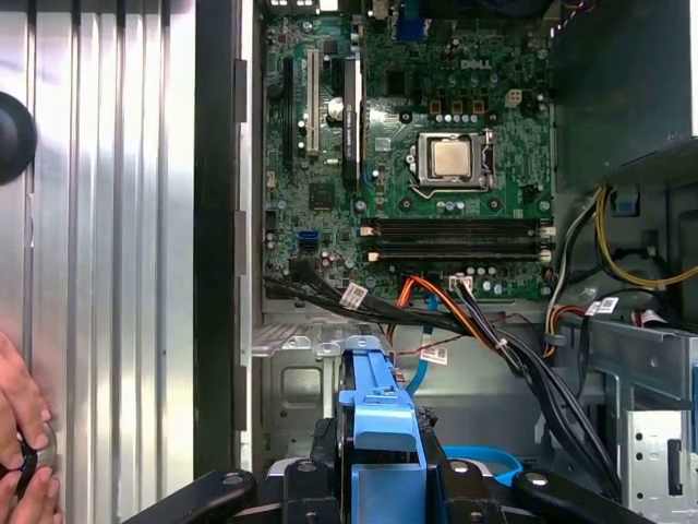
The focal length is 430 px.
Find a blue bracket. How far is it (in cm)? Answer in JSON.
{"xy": [388, 491], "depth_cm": 11.5}
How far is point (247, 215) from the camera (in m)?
0.213
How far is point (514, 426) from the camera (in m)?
0.379
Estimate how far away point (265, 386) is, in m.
0.371
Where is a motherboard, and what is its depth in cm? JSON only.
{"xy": [408, 146], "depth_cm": 36.6}
